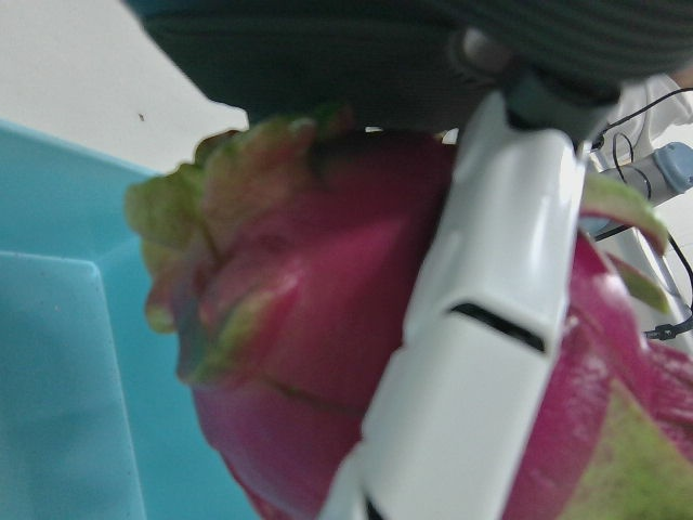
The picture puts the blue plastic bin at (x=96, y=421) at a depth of eleven inches.
